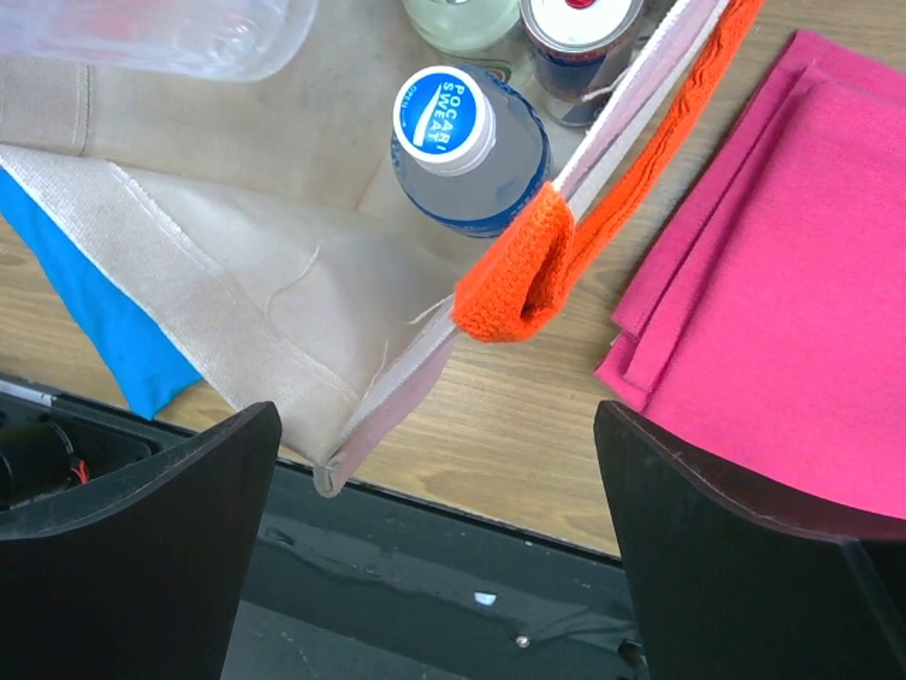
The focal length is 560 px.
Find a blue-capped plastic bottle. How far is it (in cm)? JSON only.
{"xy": [470, 149], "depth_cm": 17.2}
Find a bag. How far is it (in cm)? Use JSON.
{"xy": [244, 208], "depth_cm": 20.3}
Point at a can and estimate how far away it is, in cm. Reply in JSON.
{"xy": [583, 38], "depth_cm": 23.0}
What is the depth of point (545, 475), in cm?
39.5
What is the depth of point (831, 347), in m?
0.311
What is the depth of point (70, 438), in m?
0.468
